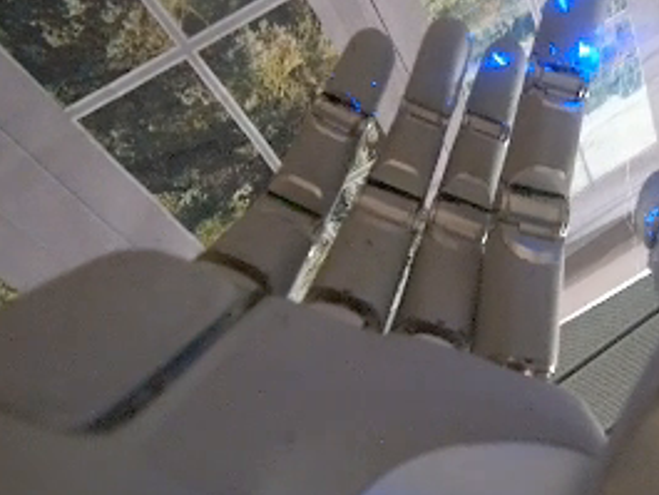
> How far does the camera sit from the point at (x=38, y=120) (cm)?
59.6
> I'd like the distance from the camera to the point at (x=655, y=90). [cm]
64.5
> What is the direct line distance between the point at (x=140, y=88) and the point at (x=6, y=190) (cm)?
14.7
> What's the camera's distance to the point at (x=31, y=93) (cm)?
58.2
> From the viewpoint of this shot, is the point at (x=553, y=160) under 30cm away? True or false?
true
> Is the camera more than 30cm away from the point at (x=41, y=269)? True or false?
true
